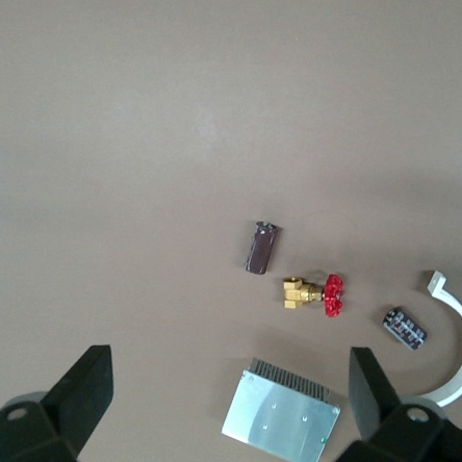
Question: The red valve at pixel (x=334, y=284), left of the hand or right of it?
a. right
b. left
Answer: a

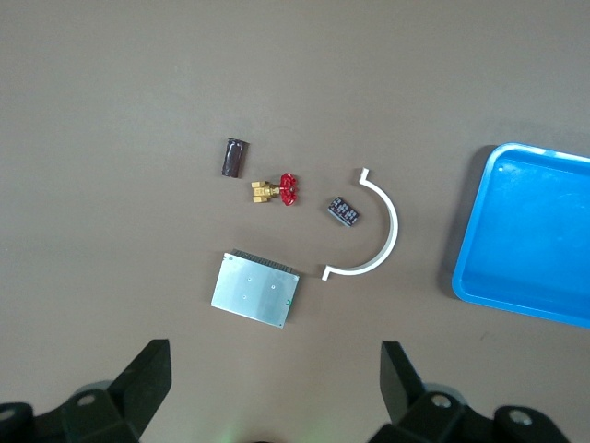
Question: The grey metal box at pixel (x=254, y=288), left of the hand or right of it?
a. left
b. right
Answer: a

